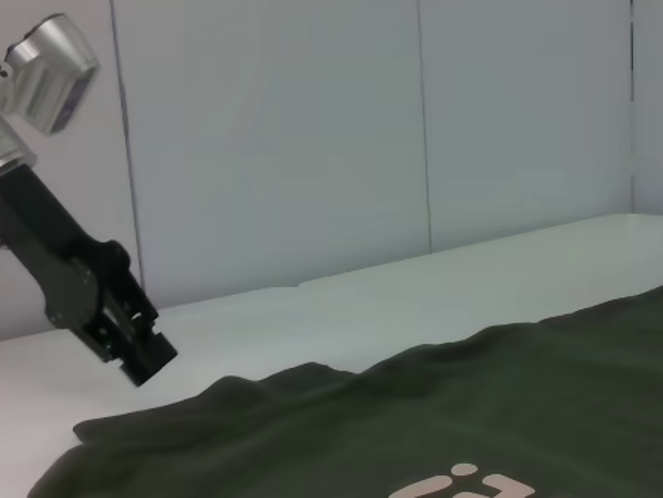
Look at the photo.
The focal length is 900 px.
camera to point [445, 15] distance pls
The camera is 1.129 meters from point [445, 15].
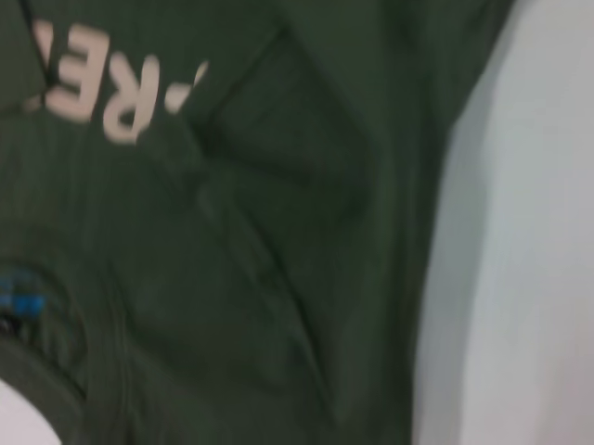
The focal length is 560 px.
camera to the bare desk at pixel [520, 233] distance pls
The camera is 0.266 meters from the bare desk at pixel [520, 233].
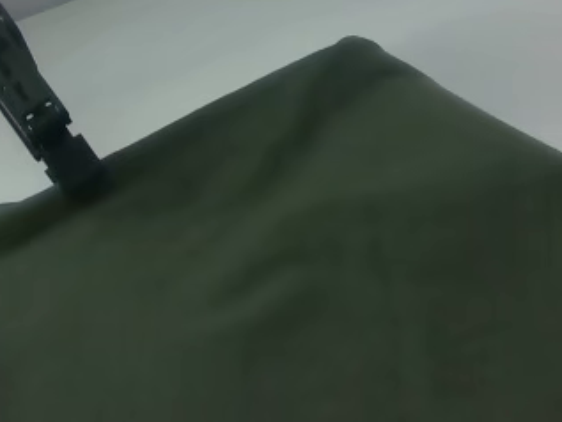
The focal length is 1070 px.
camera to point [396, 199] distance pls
The camera is 0.398 meters from point [396, 199].
